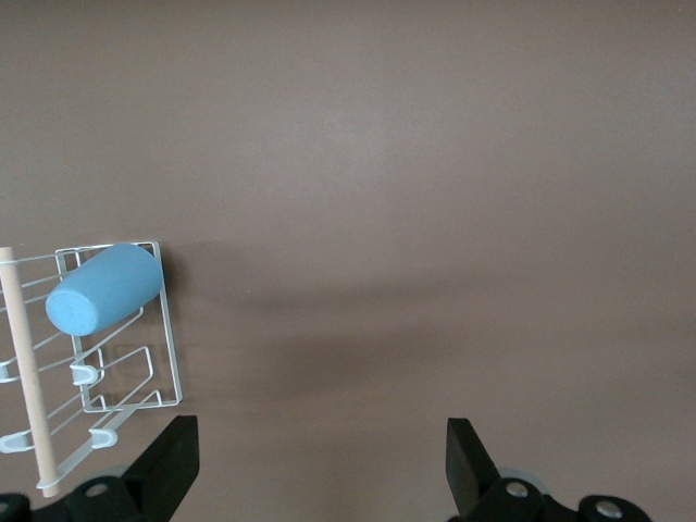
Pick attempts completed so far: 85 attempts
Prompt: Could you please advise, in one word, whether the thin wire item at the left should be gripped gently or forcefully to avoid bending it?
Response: Gently

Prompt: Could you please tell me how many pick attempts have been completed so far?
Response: So far, 85 pick attempts have been completed.

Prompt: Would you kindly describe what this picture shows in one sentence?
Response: A blue cup lies on its side in a small white wire rack with a pale wooden rod, on a plain brownish-grey surface, with two black gripper fingers visible at the bottom edge.

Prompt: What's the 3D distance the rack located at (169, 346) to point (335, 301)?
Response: 23.5 cm

